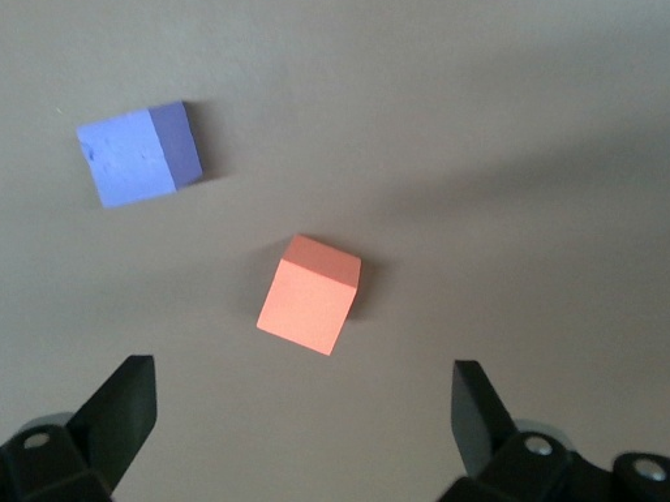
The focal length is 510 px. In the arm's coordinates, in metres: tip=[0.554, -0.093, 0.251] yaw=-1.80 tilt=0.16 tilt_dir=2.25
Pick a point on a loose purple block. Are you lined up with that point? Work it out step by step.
Loose purple block: pixel (141, 154)
Spot straight below the gripper: (353, 204)
Error right in the image ≈ -0.145 m
Error up in the image ≈ 0.051 m
Image right, in the arm's axes = (cos(yaw), sin(yaw)) = (cos(-1.80), sin(-1.80)) = (-0.227, -0.974)
Image up, in the arm's axes = (-sin(yaw), cos(yaw)) = (0.974, -0.227)
Move = error right * image right + error up * image up = -0.145 * (-0.227, -0.974) + 0.051 * (0.974, -0.227) = (0.083, 0.130) m
Target = tip + move = (0.554, -0.093) + (0.083, 0.130) = (0.637, 0.037) m
Length of the move = sqrt(0.083^2 + 0.130^2) = 0.154 m
Lined up (within 0.02 m)? 0.154 >= 0.02, so no
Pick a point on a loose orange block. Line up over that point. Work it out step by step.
Loose orange block: pixel (309, 297)
Spot straight below the gripper: (353, 204)
Error right in the image ≈ -0.029 m
Error up in the image ≈ -0.054 m
Image right, in the arm's axes = (cos(yaw), sin(yaw)) = (cos(-1.80), sin(-1.80)) = (-0.227, -0.974)
Image up, in the arm's axes = (-sin(yaw), cos(yaw)) = (0.974, -0.227)
Move = error right * image right + error up * image up = -0.029 * (-0.227, -0.974) + (-0.054) * (0.974, -0.227) = (-0.046, 0.041) m
Target = tip + move = (0.554, -0.093) + (-0.046, 0.041) = (0.508, -0.052) m
Length of the move = sqrt((-0.046)^2 + 0.041^2) = 0.062 m
Lined up already (within 0.02 m)? 0.062 >= 0.02, so no
